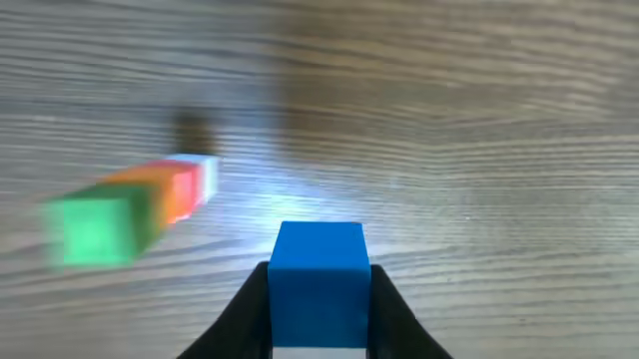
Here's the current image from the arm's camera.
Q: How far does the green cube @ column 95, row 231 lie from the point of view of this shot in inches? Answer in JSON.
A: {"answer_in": 4.7}
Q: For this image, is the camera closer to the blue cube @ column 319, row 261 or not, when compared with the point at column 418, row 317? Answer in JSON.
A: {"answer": true}
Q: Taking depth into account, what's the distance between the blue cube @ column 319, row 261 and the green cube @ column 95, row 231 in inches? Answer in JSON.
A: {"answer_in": 3.6}
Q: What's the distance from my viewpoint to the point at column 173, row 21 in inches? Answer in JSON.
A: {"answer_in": 7.2}
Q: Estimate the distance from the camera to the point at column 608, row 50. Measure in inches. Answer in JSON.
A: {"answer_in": 7.4}
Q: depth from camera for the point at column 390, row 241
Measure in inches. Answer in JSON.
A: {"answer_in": 8.6}
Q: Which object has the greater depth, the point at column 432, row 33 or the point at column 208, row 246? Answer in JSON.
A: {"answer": "point at column 208, row 246"}
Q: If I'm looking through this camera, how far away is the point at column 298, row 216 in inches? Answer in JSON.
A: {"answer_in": 8.4}
